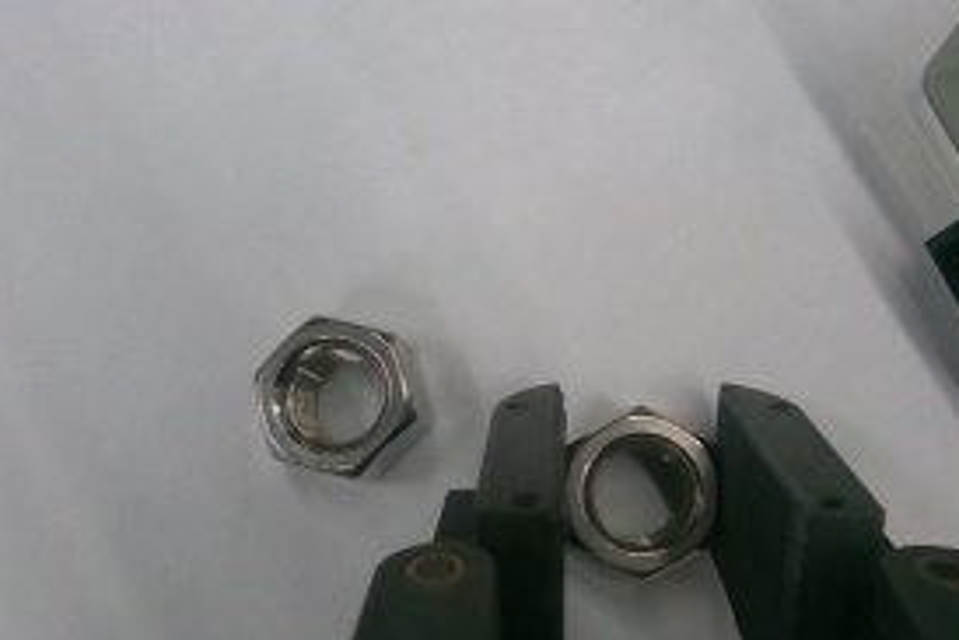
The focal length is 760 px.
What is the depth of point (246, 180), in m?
0.117
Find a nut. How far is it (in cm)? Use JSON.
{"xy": [330, 347], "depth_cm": 10.4}
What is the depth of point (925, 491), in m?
0.110
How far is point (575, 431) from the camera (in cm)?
11.2
